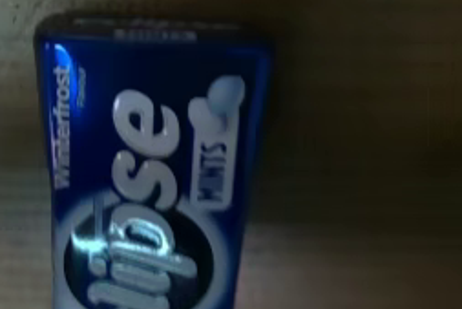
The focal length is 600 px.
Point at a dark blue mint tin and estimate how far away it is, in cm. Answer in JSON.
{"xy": [154, 85], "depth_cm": 9.4}
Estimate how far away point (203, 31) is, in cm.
10.0
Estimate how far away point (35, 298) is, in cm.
13.6
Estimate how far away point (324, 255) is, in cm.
13.1
